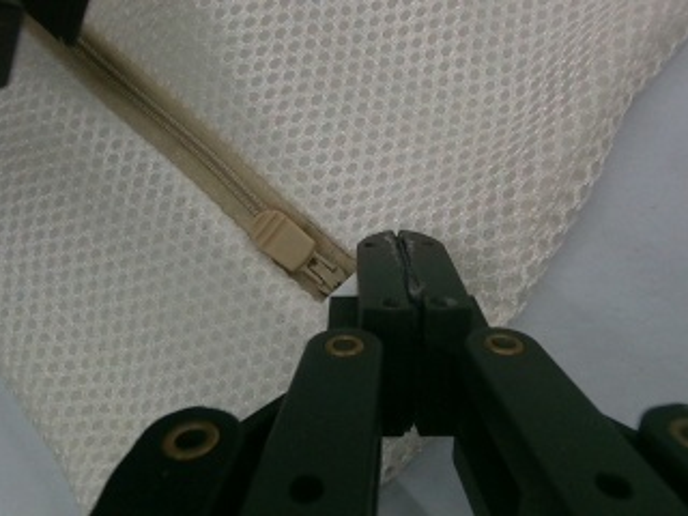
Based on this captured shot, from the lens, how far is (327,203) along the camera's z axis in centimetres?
11.6

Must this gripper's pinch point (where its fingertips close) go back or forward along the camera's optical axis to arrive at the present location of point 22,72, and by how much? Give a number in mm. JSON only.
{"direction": "forward", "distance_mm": 27}

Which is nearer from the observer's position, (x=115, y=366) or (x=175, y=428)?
(x=175, y=428)

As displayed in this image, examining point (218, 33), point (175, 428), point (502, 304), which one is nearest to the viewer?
point (175, 428)

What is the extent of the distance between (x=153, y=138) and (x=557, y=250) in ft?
0.348

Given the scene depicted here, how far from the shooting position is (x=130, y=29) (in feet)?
0.455

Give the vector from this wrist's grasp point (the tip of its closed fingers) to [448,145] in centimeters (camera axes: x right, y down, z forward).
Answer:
(1.1, -3.5, 0.3)

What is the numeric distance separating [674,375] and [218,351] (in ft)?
0.332

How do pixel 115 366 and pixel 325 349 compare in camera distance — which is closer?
pixel 325 349

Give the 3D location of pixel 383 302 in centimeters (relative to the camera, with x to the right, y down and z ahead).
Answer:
(0.7, 0.7, 7.7)

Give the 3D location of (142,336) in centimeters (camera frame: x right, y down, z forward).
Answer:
(-4.8, 1.9, 11.5)

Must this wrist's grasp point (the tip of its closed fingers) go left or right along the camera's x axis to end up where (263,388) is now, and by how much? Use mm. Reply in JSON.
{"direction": "left", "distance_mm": 32}

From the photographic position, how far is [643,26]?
107 mm

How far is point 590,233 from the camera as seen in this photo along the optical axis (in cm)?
10.7

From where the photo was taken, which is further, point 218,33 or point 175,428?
point 218,33

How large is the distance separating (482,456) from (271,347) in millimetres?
52

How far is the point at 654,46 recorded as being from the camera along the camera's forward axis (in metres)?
0.107

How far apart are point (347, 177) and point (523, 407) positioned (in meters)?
0.075

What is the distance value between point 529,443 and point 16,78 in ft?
0.530

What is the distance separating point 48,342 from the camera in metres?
0.119

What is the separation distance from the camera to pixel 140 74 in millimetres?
134

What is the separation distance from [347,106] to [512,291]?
0.065 metres

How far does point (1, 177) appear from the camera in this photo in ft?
0.445

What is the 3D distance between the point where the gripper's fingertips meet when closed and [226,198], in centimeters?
5.0

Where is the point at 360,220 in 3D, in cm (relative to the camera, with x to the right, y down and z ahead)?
(0.4, -0.9, 11.2)

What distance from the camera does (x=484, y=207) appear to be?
0.101 meters

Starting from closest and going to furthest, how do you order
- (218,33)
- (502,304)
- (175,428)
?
1. (175,428)
2. (502,304)
3. (218,33)
